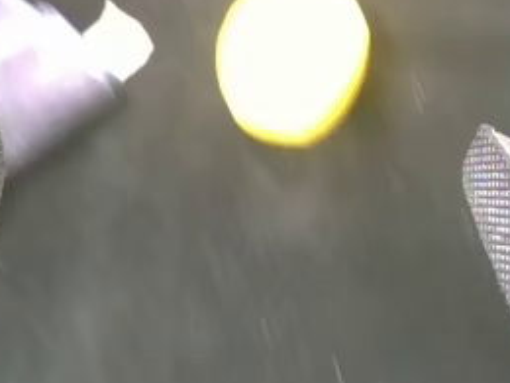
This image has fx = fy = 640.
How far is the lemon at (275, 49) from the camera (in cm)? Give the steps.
Physical size ≈ 6.8 cm
Edge pixels: (219, 26), (361, 85)
Size in pixels = √((361 − 219)² + (85 − 26)²) = 154 px
Depth = focal length × physical size ÷ size in pixels = 640 × 6.8 ÷ 154 = 28.3 cm
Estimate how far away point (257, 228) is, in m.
0.296
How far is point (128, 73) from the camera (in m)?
0.335
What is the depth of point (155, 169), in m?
0.312
